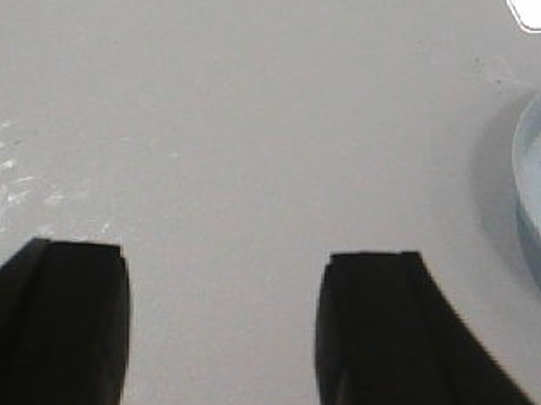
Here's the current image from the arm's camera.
1. How far back from the lens is the spot at 452,210?
44.4cm
2. How much distance separates the camera from the spot at 196,102?
47.3cm
3. If I'm looking through this camera, how far away is the spot at 387,36?
52.1cm
4. What depth does the camera see the spot at 255,189 at?
43.9cm
5. how far apart the spot at 272,308 and the spot at 311,55
17.4cm
6. The spot at 311,55 or the spot at 505,251, which one's closer?
the spot at 505,251
